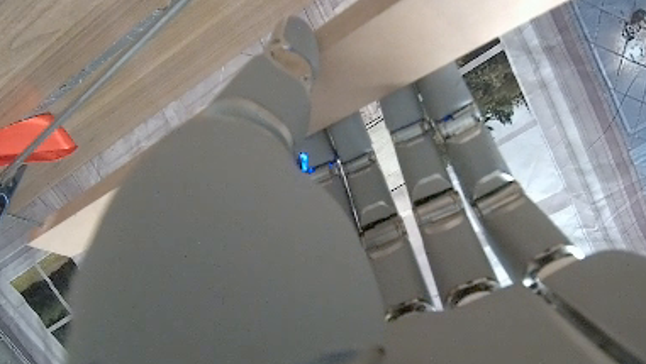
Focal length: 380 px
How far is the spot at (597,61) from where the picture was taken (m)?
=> 0.578 metres.
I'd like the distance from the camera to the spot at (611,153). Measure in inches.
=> 23.0 inches.
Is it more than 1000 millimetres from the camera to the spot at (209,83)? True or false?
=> False.
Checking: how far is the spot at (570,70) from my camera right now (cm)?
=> 58.5 centimetres.
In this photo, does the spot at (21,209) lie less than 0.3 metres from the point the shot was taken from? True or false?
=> False.
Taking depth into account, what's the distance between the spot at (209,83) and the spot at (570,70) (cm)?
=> 58.6 centimetres.
